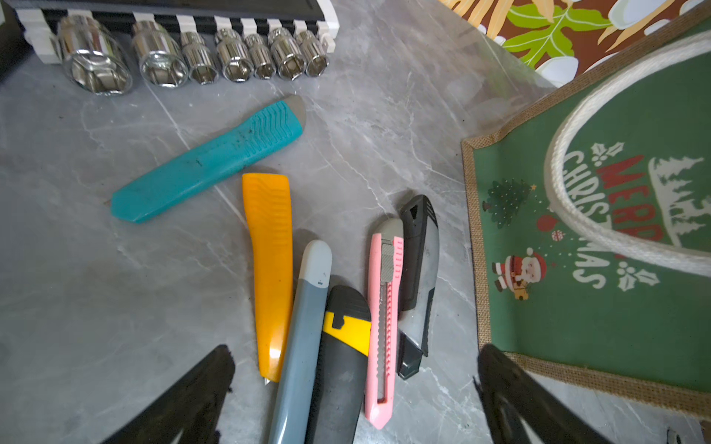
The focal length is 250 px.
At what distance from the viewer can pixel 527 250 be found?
10.29 inches

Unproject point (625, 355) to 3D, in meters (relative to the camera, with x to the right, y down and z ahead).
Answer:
(0.193, 0.090, 0.176)

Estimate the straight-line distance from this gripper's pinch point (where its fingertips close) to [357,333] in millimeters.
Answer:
100

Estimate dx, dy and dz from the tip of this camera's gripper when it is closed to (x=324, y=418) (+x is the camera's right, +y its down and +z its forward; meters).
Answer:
(-0.020, 0.076, 0.073)

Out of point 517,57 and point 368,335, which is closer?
point 368,335

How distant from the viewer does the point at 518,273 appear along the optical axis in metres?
0.264

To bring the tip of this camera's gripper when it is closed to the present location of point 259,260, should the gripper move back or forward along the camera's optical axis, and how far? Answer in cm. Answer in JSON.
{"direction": "forward", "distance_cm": 8.1}

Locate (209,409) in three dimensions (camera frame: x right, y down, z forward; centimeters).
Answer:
(-4.8, 6.0, 8.3)

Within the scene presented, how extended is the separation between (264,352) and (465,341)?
20.0 centimetres

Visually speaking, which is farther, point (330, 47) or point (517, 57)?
point (517, 57)

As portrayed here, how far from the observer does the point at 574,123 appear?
18.9 centimetres

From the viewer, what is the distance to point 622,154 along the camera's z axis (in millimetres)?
205

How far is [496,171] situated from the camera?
1.033 feet

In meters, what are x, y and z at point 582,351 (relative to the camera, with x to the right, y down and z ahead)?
(0.183, 0.099, 0.199)

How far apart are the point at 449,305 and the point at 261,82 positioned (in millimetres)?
275

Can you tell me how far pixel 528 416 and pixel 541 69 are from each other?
2.254 ft

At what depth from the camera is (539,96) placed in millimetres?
480

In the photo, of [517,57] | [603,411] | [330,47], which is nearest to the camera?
[330,47]

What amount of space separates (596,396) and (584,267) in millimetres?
254

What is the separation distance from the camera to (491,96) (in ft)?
1.324

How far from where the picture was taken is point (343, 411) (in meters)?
0.174

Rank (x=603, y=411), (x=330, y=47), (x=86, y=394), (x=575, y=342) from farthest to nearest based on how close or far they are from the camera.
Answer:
(x=603, y=411) > (x=330, y=47) > (x=575, y=342) > (x=86, y=394)

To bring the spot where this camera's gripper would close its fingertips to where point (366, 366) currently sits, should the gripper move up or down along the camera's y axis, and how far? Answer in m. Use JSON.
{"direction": "down", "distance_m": 0.055}

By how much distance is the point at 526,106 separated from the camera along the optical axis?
0.449 metres

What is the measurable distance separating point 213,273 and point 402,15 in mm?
388

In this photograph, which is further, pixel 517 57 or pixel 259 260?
pixel 517 57

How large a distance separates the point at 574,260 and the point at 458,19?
0.402 metres
